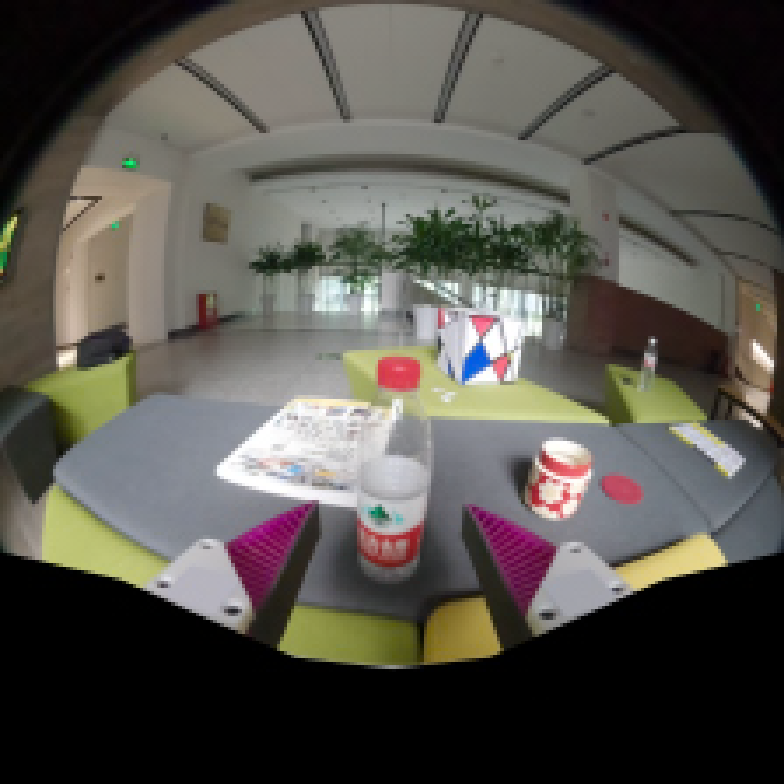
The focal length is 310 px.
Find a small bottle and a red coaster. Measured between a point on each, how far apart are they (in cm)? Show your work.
Small bottle: at (397, 446), depth ≈ 22.2 cm
Red coaster: at (617, 488), depth ≈ 40.6 cm
Gap across the image ≈ 41.2 cm
Depth gap = 40.6 - 22.2 = 18.4 cm
Distance = sqrt(gap across the image^2 + depth gap^2) = sqrt(41.2^2 + 18.4^2) = 45.1 cm
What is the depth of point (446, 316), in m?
0.938
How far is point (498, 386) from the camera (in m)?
0.885
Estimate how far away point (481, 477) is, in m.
0.464
